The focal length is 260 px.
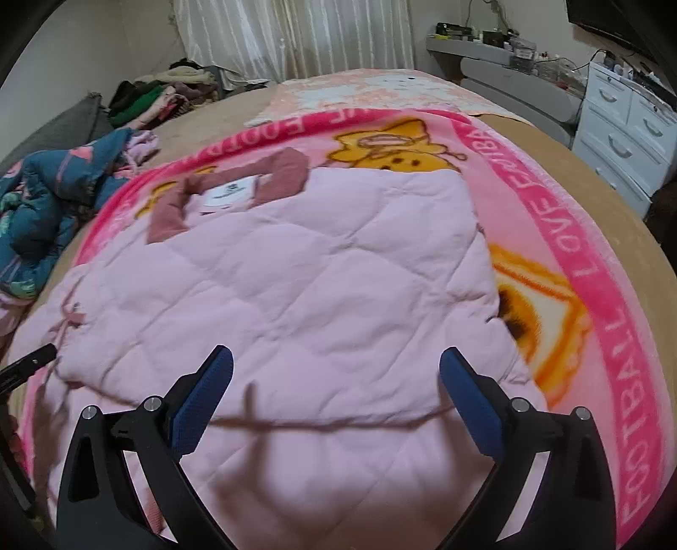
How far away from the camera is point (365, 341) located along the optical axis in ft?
0.442

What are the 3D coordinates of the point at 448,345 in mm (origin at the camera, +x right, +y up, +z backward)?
(61, -37, -128)

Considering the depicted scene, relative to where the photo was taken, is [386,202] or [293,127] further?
[293,127]

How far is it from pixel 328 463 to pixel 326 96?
923 millimetres

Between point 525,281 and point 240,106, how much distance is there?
1184mm

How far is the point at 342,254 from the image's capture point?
17.0cm

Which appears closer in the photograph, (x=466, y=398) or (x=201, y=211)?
(x=466, y=398)

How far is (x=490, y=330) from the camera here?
0.135 metres

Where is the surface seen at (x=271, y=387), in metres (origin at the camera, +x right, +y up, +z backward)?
(-0.036, -0.060, -0.130)

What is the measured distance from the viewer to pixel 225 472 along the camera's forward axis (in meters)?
0.114

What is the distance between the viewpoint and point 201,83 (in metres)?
1.461

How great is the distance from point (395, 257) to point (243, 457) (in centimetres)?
15.8

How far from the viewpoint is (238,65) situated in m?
1.717

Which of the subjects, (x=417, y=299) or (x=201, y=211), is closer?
(x=417, y=299)

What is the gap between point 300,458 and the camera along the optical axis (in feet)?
0.391

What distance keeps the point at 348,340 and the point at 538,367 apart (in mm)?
148

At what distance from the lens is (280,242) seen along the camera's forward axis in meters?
0.186
